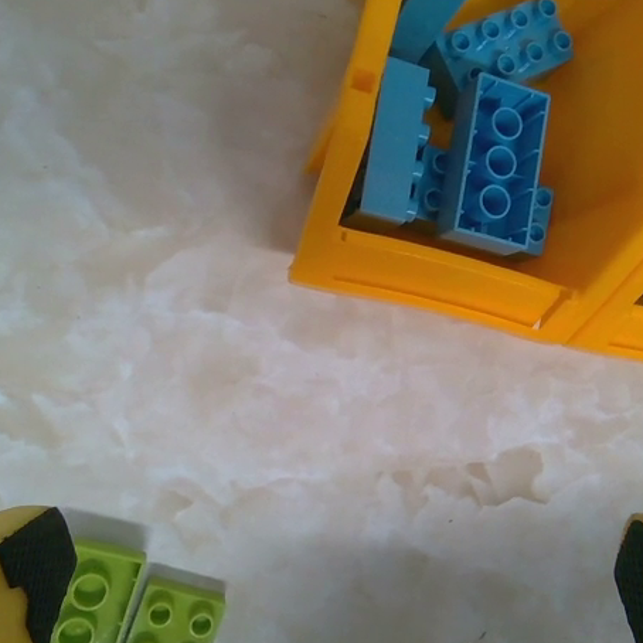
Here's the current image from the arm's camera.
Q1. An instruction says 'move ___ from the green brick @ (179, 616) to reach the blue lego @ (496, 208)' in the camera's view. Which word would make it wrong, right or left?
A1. left

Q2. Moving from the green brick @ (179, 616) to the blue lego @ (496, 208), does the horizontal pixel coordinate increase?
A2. yes

